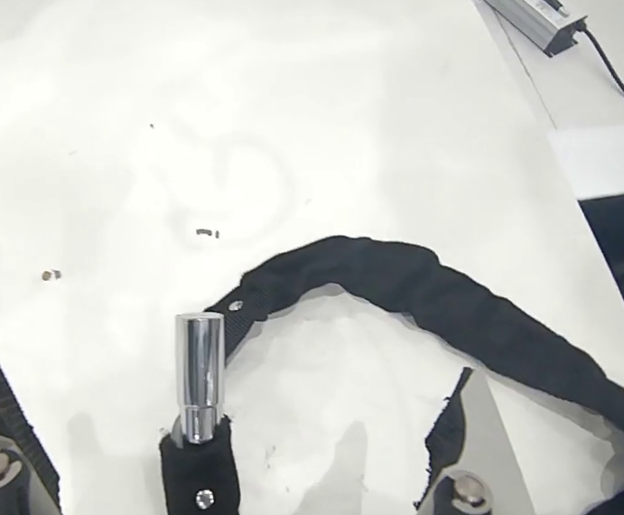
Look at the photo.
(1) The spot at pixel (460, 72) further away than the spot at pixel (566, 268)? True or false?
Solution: true
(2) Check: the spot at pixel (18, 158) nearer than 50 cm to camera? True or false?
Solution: true
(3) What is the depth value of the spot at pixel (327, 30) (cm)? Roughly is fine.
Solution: around 31 cm
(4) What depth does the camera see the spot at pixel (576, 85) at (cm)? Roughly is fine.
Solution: around 134 cm
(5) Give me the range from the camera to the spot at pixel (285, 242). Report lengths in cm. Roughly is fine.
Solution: around 23 cm
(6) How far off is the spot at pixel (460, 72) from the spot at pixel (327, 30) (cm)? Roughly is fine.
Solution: around 9 cm
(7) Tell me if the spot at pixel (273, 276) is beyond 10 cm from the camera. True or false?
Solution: true
